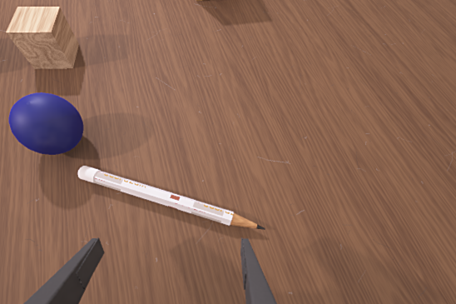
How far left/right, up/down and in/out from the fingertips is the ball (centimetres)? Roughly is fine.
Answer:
8 to the left, 5 up, 5 forward
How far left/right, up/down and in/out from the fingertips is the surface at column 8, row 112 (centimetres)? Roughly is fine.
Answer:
14 to the left, 4 up, 10 forward
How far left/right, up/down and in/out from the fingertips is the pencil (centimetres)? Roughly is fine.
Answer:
1 to the left, 0 up, 4 forward
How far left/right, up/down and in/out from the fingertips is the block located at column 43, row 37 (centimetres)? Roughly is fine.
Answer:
11 to the left, 9 up, 12 forward
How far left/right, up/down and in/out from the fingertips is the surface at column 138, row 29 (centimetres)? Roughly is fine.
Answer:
6 to the left, 10 up, 19 forward
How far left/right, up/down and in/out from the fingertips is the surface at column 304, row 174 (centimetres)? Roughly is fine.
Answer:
9 to the right, 0 up, 7 forward
